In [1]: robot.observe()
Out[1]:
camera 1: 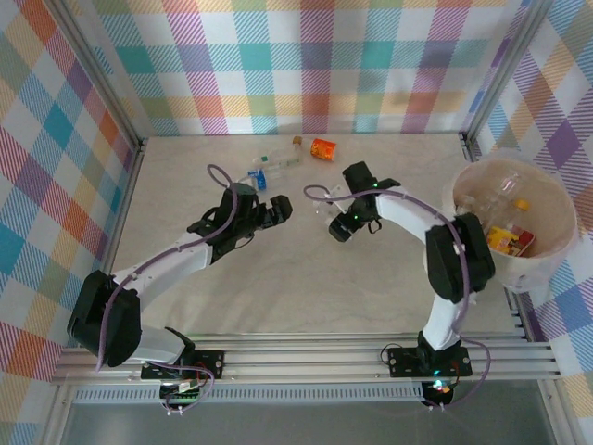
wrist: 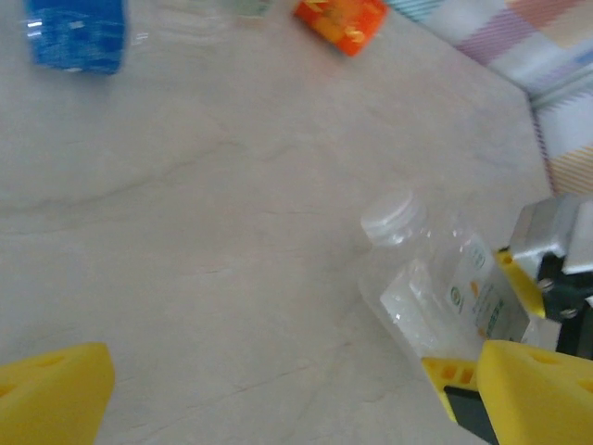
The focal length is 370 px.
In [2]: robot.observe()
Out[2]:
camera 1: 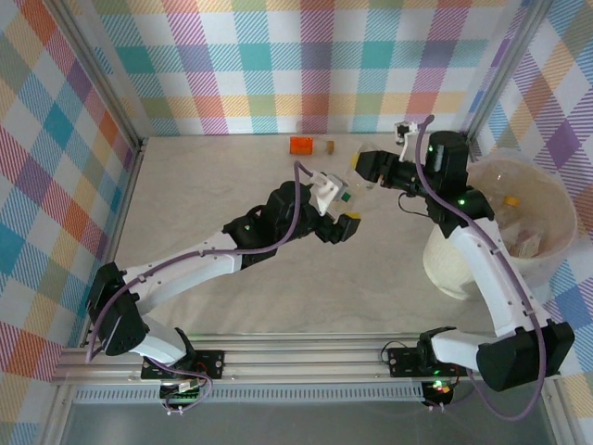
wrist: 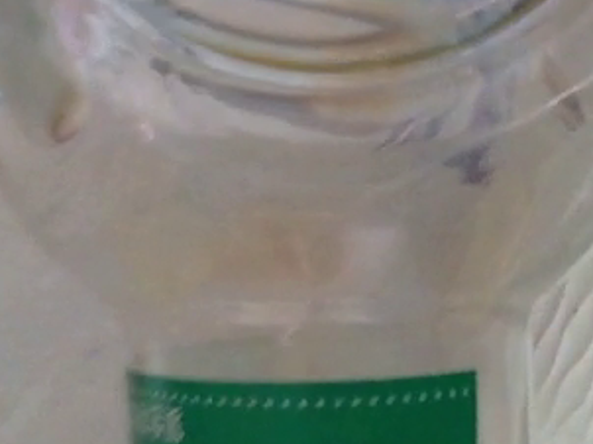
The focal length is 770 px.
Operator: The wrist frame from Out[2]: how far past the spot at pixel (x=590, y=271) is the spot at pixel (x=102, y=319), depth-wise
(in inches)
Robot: 6.0 inches
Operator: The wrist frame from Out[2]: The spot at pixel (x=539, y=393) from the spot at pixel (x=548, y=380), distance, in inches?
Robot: 0.6 inches
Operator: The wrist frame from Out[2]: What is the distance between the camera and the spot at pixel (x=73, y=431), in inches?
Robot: 16.4 inches
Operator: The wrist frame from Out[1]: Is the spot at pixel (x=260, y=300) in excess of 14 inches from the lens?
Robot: No
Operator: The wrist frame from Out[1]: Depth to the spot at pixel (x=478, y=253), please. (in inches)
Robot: 9.7 inches
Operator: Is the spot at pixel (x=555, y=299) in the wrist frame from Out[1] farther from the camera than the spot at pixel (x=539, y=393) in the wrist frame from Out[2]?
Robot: No
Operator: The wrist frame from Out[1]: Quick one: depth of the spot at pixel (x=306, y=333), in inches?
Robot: 10.9 inches
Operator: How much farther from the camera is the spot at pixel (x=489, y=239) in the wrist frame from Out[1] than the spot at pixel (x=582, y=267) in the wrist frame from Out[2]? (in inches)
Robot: 4.9 inches
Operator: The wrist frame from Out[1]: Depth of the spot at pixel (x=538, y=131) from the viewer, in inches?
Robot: 27.7 inches
